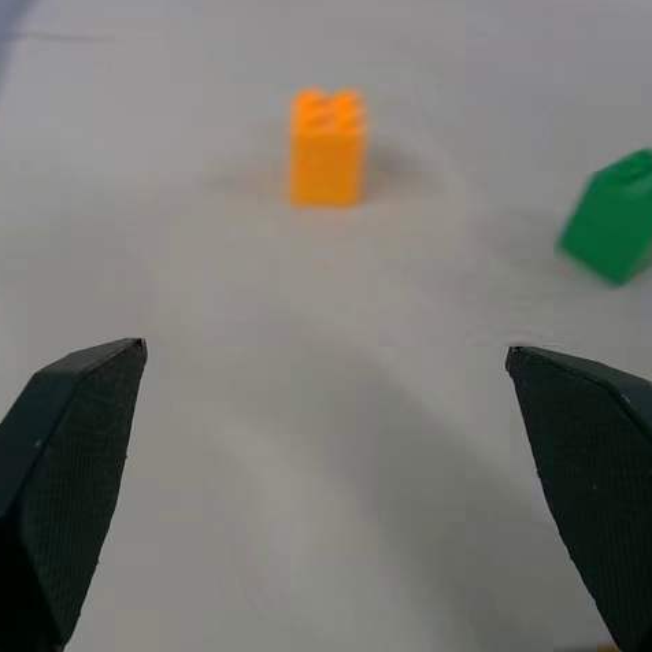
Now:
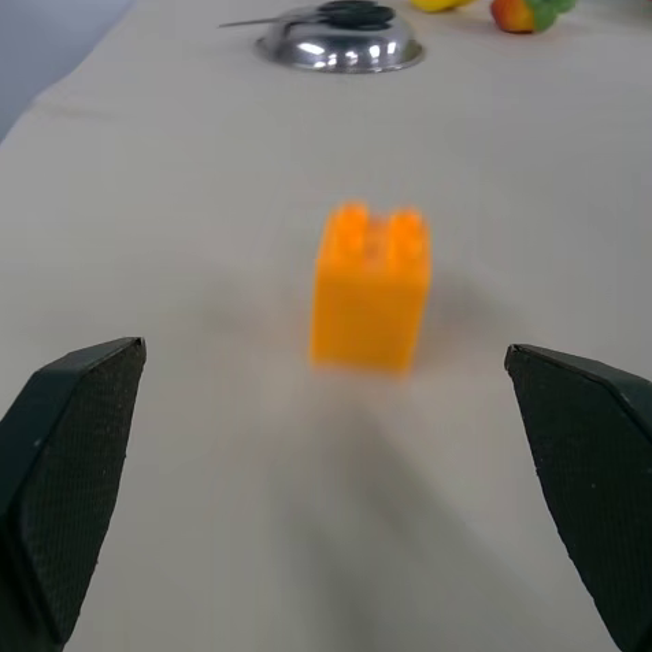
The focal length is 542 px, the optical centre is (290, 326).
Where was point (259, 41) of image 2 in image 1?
out of view
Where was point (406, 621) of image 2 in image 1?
[397, 345]
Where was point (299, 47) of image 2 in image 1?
out of view
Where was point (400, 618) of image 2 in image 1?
[393, 344]
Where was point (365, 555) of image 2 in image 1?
[366, 319]
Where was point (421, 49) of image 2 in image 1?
out of view
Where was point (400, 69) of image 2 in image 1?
out of view
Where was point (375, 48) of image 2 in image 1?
out of view
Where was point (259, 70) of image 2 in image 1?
out of view
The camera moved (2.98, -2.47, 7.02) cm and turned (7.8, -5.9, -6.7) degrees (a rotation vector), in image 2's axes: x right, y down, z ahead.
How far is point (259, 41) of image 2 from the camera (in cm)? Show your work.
In image 1: out of view, so can't triangulate
Depth by eye ≈ 47.7 cm
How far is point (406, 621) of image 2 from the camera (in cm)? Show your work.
In image 1: (397, 345)
Lens distortion: small
With the camera's turn undone = (397, 345) rotated by (-7.8, 5.9, 6.7) degrees = (451, 437)
Parallax in y = 437 - 621 = -184 px
Pixels from centre = 437 - 326 = 111 px
Depth = (focal length × move down - pixels from centre × move ahead) / parallax = (542 × (-2.47) - 111 × 7.02) / (-184) = (-1338.74 - 779.22) / (-184) = -2117.96 / (-184) = 11.5 cm
